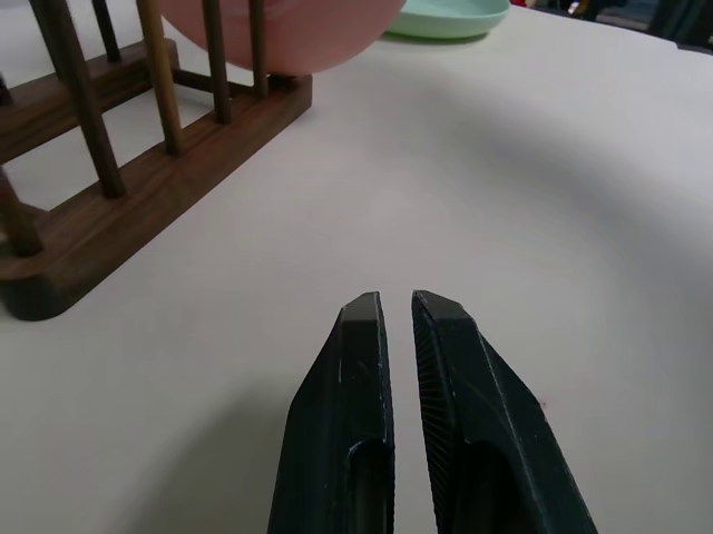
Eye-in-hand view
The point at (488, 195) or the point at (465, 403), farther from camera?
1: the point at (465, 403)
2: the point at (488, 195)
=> 2: the point at (488, 195)
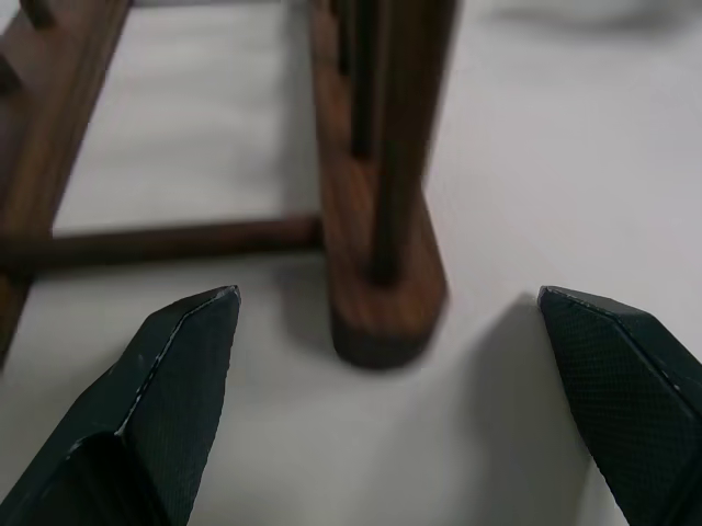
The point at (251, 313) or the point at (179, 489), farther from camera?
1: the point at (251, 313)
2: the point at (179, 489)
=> 1: the point at (251, 313)
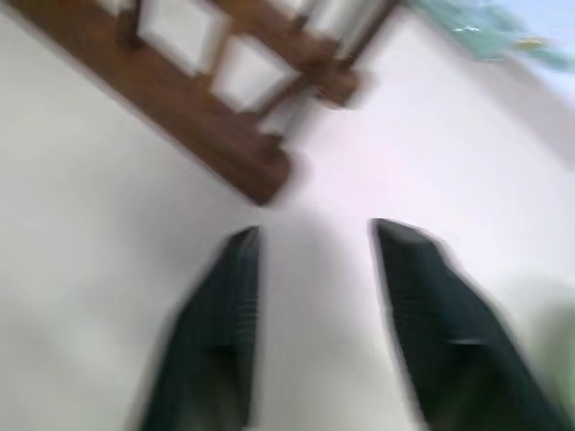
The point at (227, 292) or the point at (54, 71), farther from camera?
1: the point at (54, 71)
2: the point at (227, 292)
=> 1: the point at (54, 71)
